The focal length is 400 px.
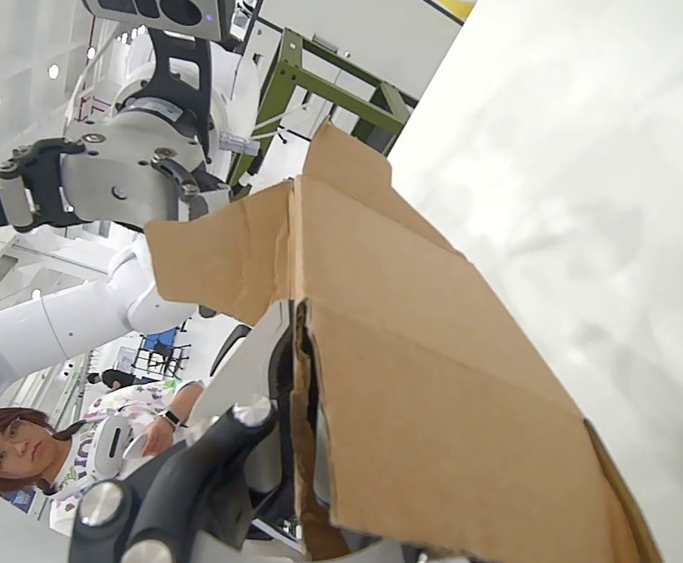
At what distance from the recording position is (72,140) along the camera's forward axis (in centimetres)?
19.3

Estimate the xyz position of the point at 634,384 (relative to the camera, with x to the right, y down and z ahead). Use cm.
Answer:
(16.1, 5.6, 21.6)

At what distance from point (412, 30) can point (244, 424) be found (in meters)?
1.507

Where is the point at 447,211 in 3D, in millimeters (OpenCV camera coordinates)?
(112, -75, 427)

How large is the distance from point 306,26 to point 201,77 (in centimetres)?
144.2

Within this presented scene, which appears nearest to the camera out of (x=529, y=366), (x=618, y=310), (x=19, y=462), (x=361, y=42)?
(x=529, y=366)

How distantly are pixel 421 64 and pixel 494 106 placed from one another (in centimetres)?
108.6

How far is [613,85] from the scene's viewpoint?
281 millimetres

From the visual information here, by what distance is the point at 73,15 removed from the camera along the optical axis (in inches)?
195.18

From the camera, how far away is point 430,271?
0.123 meters

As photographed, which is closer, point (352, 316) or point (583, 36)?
point (352, 316)

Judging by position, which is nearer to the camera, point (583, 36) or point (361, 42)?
point (583, 36)

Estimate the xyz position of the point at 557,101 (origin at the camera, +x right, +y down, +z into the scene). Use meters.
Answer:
(0.176, -0.148, 0.326)

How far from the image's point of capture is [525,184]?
33.5 centimetres

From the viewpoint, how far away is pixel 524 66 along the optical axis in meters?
0.376

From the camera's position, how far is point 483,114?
0.413m

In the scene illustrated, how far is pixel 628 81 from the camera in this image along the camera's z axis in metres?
0.271

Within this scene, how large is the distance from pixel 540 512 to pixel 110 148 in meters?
0.229

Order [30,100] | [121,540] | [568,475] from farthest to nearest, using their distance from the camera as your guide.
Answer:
[30,100] → [568,475] → [121,540]

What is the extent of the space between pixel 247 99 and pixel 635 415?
1.095 ft

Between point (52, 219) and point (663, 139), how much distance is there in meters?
0.353

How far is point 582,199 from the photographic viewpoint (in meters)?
0.281

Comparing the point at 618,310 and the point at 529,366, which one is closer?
the point at 529,366
